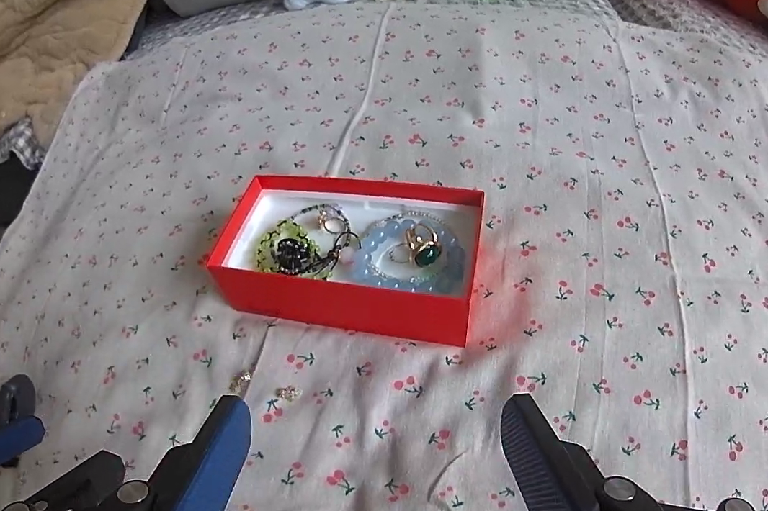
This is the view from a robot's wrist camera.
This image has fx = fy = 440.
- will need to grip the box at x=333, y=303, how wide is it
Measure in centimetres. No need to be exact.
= 11
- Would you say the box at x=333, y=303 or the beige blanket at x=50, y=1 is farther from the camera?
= beige blanket
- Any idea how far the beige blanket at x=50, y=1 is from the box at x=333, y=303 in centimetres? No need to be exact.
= 102
